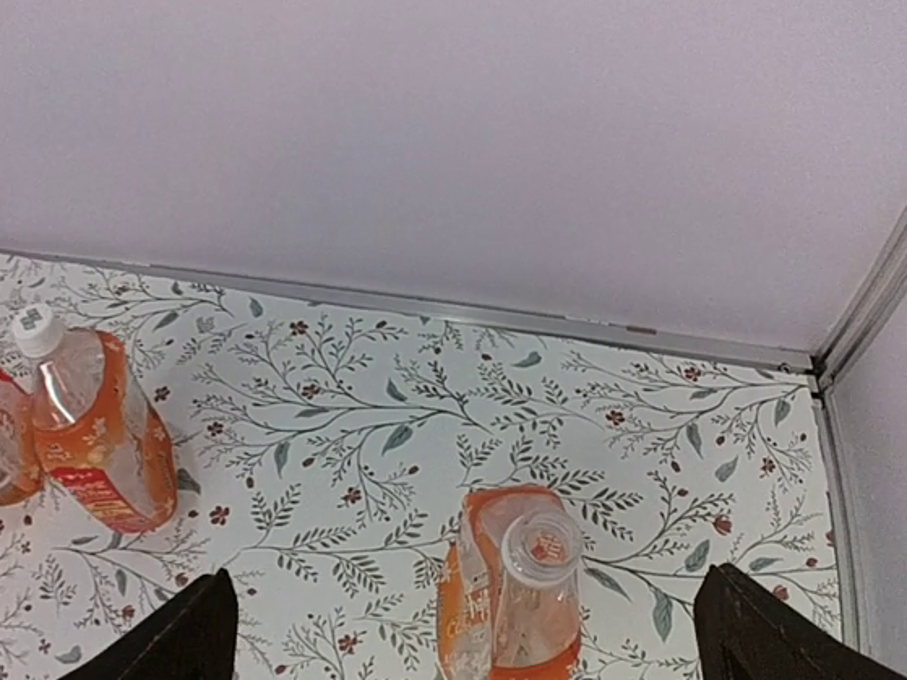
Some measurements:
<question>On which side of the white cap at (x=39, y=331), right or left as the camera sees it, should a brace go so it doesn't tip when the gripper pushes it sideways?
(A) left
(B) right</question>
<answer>A</answer>
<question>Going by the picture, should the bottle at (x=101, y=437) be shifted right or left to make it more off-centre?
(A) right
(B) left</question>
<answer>B</answer>
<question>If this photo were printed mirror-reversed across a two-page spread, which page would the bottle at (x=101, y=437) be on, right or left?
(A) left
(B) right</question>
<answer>B</answer>
